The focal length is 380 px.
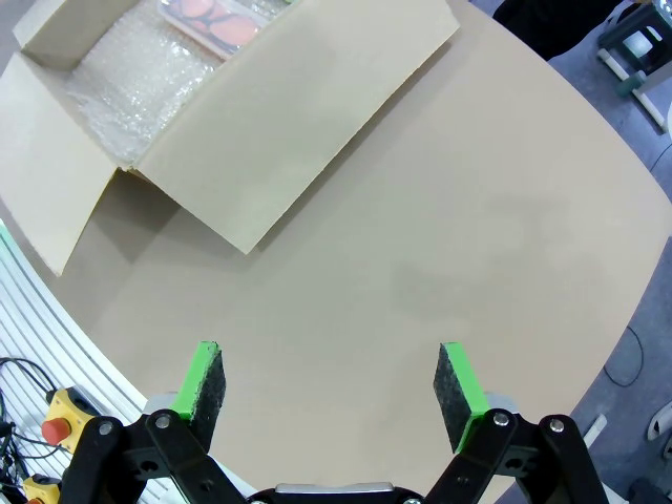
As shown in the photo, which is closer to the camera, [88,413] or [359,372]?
[359,372]

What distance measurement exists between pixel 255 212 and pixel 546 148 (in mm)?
322

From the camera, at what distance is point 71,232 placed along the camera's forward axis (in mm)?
268

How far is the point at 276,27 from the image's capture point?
0.273 meters

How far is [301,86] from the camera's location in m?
0.302

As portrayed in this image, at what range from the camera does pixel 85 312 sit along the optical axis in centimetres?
36.3

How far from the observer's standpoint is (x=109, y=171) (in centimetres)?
25.8

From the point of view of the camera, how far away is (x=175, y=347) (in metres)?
0.362

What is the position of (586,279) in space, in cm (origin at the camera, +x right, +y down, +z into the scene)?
(28.3, 2.3, 36.7)

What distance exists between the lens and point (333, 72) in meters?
0.309

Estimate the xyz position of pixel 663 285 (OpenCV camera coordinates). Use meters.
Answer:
(1.444, 0.115, 1.231)

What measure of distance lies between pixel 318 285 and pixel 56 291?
0.316 meters

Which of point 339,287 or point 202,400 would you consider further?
point 339,287

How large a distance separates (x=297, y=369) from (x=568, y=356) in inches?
11.79

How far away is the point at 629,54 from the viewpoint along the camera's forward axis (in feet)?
3.821

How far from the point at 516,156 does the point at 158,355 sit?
437 millimetres

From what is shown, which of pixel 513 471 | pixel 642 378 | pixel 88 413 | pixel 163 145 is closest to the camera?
pixel 513 471

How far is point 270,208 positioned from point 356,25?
0.614 ft

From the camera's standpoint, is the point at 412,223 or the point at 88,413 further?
the point at 88,413

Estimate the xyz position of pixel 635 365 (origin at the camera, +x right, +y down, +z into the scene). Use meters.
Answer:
(1.275, 0.455, 1.214)

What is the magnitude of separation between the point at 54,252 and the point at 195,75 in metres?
0.234

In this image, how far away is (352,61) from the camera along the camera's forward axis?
0.313 meters

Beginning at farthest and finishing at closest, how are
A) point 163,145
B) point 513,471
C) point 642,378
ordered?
1. point 642,378
2. point 163,145
3. point 513,471
